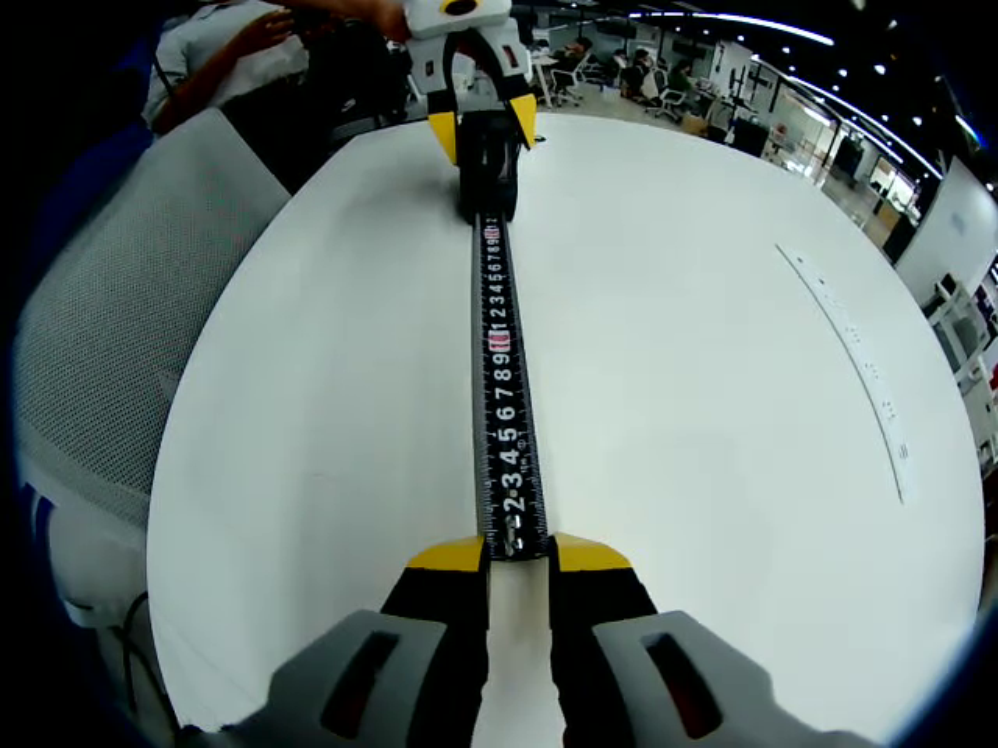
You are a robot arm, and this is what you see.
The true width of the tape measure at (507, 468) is 24 mm.
